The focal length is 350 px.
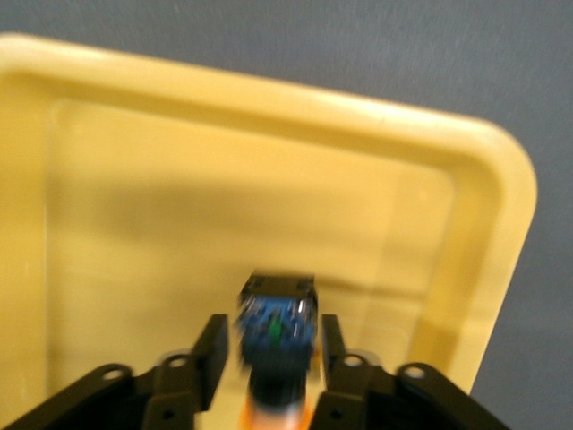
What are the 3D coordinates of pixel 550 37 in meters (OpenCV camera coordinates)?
(0.120, -0.082, 0.158)

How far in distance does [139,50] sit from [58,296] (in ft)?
0.482

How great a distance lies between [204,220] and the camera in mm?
187

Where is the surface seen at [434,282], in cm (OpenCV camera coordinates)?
(7.8, 3.5, 18.4)

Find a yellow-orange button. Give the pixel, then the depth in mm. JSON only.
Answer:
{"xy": [273, 331], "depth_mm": 138}

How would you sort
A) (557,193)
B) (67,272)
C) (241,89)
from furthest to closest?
1. (67,272)
2. (557,193)
3. (241,89)

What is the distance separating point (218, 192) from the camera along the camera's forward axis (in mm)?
183

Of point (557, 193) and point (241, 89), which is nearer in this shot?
point (241, 89)

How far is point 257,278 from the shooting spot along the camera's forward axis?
0.162 metres

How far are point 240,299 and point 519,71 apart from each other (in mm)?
167

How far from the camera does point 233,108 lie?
6.14 inches

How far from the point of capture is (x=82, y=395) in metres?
0.099

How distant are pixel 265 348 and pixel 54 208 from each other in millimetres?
143

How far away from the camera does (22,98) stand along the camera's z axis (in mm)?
164

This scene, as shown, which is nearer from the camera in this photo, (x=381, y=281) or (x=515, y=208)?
(x=515, y=208)

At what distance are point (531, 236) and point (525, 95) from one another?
2.83 inches

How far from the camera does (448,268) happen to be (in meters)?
0.178

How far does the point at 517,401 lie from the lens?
0.667 feet
